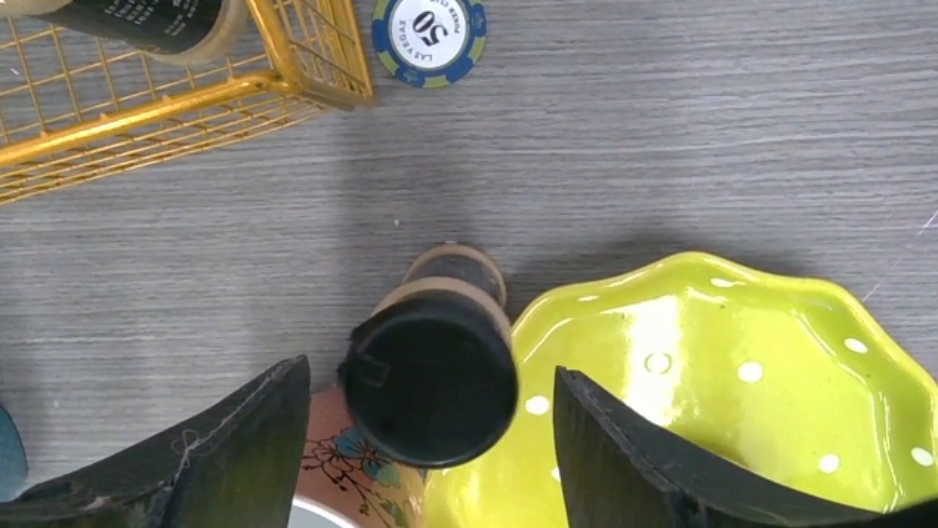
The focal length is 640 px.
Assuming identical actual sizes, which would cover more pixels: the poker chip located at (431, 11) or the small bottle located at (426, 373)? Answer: the small bottle
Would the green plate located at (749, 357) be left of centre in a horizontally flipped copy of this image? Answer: yes
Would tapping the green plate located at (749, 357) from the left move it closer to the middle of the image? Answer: no
